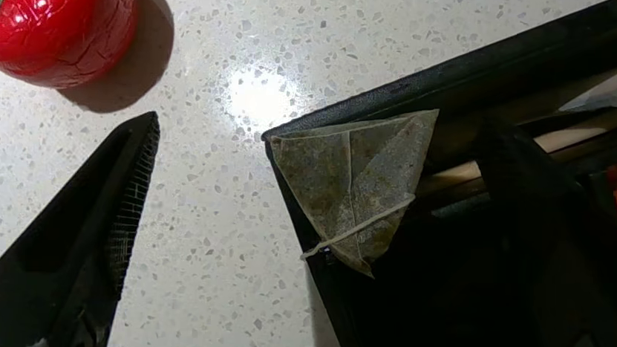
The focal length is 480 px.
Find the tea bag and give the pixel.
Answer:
(350, 181)

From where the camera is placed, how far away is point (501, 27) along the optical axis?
0.21 metres

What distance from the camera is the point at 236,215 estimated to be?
0.23m

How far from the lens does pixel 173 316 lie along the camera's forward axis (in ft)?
0.76

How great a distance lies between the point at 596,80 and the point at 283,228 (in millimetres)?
138

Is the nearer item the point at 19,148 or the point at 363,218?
the point at 363,218

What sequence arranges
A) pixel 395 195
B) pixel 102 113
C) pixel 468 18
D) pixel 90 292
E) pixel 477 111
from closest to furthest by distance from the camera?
pixel 90 292 → pixel 395 195 → pixel 477 111 → pixel 468 18 → pixel 102 113

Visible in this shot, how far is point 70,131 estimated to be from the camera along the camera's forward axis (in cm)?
24.3

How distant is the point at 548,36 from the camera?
12.5 cm

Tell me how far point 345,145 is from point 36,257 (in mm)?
70

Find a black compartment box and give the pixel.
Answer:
(450, 296)

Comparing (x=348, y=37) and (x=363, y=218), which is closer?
(x=363, y=218)

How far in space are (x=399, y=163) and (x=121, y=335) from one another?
0.615 ft

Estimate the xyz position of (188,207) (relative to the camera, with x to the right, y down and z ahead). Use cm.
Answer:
(-5.9, 1.7, 23.3)

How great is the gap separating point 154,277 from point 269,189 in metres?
0.07

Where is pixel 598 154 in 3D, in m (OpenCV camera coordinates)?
(0.082, -0.005, 0.139)

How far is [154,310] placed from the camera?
234 mm

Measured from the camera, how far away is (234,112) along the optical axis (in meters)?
0.23

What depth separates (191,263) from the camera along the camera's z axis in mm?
232
